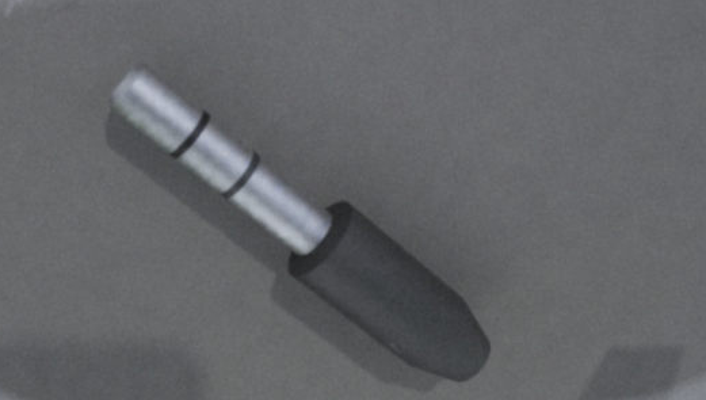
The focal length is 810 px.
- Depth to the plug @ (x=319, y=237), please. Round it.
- That's 10cm.
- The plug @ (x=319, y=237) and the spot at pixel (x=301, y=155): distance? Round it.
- approx 1cm
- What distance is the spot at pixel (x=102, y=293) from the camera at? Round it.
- Maybe 11cm.
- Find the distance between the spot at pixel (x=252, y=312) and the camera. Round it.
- The camera is 11cm from the spot at pixel (x=252, y=312).
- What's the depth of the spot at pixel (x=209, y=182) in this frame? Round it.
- About 9cm from the camera.
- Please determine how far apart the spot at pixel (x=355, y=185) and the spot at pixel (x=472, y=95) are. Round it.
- Around 2cm, point to point.
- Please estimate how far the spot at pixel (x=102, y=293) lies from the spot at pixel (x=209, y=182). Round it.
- Approximately 3cm.
